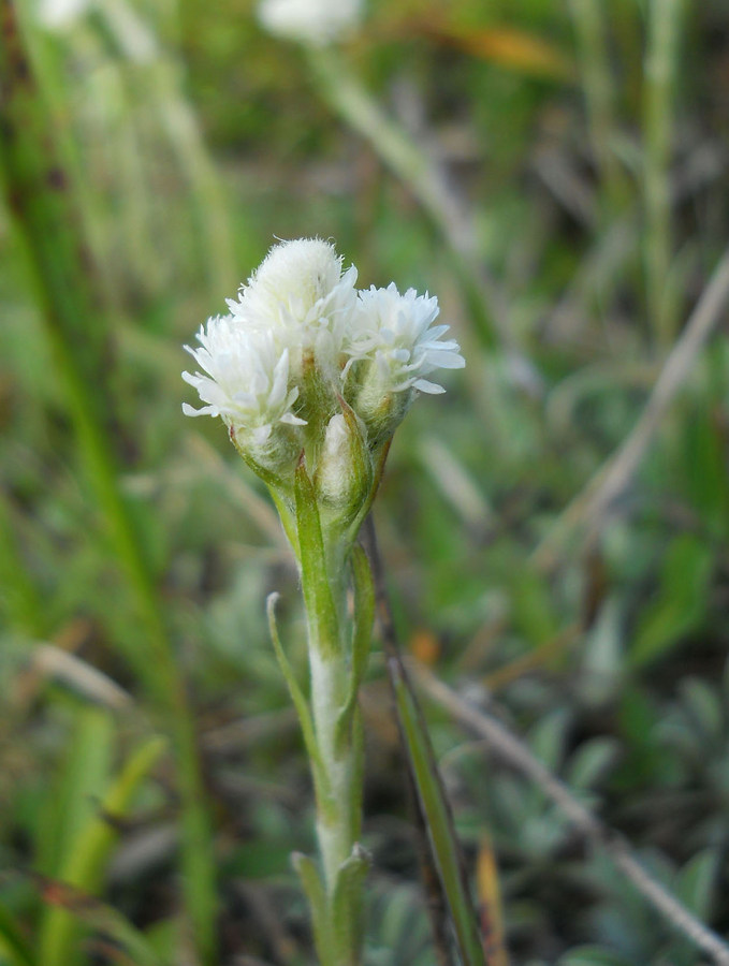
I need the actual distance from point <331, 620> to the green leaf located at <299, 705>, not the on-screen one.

6 mm.

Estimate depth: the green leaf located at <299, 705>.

85 mm.

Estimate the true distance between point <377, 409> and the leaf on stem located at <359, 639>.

14 mm.

